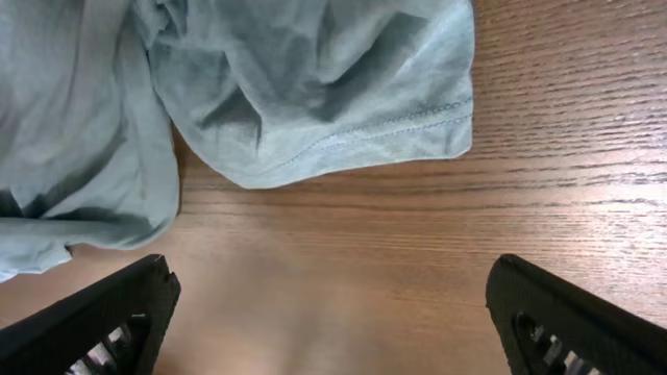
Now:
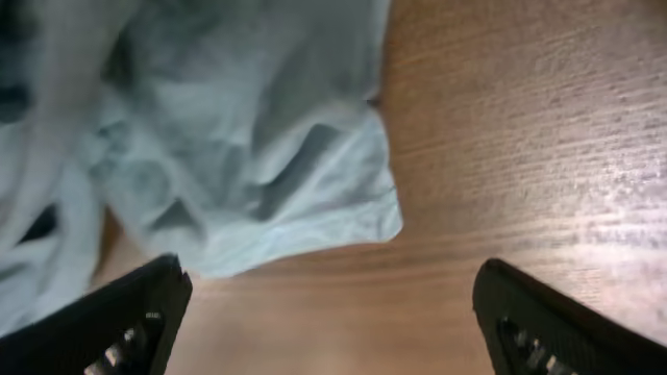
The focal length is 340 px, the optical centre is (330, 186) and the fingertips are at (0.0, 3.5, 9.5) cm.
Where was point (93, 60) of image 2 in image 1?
out of view
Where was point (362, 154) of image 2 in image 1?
[442, 55]
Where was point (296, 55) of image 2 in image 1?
out of view
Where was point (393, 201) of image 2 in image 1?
[468, 114]
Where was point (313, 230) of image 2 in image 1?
[373, 142]
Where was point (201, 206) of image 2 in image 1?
[262, 96]
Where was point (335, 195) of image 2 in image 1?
[403, 103]
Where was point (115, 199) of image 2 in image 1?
[163, 91]
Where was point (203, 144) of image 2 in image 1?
[267, 29]
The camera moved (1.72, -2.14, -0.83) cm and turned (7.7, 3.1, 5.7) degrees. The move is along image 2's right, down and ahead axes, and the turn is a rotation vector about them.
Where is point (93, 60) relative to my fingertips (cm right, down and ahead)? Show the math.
In image 1: out of view, so can't triangulate
Depth: about 11.2 cm
Right of the camera = (x - centre x) * depth / focal length = (93 - 330) * 11.2 / 340 = -7.8 cm
Down from the camera = (y - centre y) * depth / focal length = (60 - 186) * 11.2 / 340 = -4.2 cm
From the fingertips = (right, down, depth) - fingertips = (-7.8, -4.2, 11.2) - (0.0, 3.5, 9.5) = (-7.8, -7.7, 1.7) cm
Would closing now pinch that exact spot? no
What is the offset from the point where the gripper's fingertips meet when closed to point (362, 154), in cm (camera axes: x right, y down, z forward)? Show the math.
In image 1: (442, 55)
Lens distortion: small
Corrected for the turn = (442, 55) rotated by (-7.7, -3.1, -5.7) degrees = (407, 98)
Shift in y = 98 - 154 = -56 px
Pixels from centre = 98 - 186 = -88 px
Depth = (focal length * move down - pixels from centre * move ahead) / shift = (340 * (-2.14) - (-88) * (-0.83)) / (-56) = (-727.6 - 73.04) / (-56) = -800.64 / (-56) = 14.3 cm
Right of the camera = (x - centre x) * depth / focal length = (362 - 330) * 14.3 / 340 = 1.3 cm
Down from the camera = (y - centre y) * depth / focal length = (154 - 186) * 14.3 / 340 = -1.3 cm
From the fingertips = (right, down, depth) - fingertips = (1.3, -1.3, 14.3) - (0.0, 3.5, 9.5) = (1.3, -4.8, 4.8) cm
Would closing now pinch that exact spot? no
